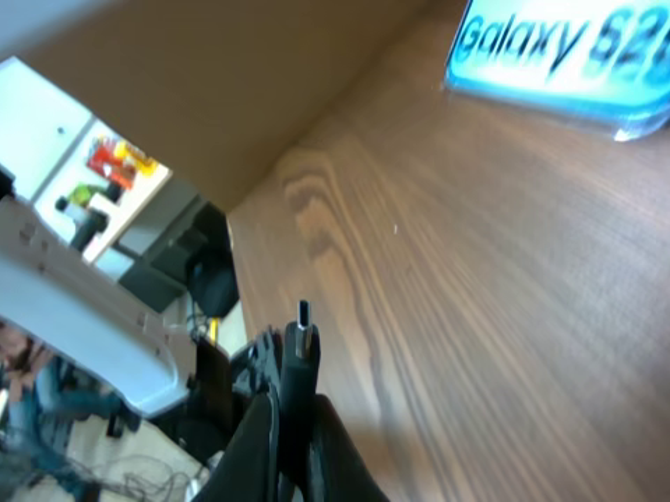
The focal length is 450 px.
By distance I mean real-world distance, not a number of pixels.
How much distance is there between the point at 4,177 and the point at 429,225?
1.284 feet

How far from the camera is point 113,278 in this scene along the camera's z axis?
2.451 metres

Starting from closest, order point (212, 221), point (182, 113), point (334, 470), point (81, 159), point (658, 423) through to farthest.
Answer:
point (334, 470) → point (658, 423) → point (182, 113) → point (81, 159) → point (212, 221)

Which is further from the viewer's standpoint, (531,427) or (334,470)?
(531,427)

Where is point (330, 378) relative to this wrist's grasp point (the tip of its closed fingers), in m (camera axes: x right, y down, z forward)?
(0.003, 0.102, 0.390)

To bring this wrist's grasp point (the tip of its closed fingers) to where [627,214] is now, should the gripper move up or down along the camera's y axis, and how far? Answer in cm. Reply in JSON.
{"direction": "up", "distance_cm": 6.3}

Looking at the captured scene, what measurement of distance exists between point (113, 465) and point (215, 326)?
0.821 metres

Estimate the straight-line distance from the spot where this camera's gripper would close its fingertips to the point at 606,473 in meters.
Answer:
0.284

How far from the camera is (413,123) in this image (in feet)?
2.046

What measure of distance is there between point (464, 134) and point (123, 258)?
2273 mm

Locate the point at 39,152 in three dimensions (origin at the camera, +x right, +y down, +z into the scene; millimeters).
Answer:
(-1414, -473, 2036)

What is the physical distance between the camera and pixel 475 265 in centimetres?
43.7

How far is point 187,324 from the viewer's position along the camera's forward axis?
7.584 feet

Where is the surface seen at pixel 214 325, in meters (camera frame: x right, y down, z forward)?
(-0.587, 0.362, 2.152)

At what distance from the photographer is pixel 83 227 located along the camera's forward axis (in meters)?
1.991

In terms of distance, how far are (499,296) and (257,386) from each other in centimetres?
26.8

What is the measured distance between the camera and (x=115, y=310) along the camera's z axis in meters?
0.318

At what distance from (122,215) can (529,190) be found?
1885 mm

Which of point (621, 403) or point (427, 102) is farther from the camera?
point (427, 102)

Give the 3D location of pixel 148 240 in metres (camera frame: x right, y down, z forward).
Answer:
(-1.011, -0.057, 2.370)

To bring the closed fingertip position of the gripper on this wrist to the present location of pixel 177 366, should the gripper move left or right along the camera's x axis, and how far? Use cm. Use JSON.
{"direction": "left", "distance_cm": 11.9}

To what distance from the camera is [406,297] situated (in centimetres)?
47.2

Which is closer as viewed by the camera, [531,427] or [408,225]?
[531,427]

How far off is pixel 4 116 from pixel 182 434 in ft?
7.225

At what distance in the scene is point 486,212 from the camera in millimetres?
460

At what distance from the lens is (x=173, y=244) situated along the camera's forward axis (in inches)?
92.32

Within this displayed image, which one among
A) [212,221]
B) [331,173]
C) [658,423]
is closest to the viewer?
[658,423]
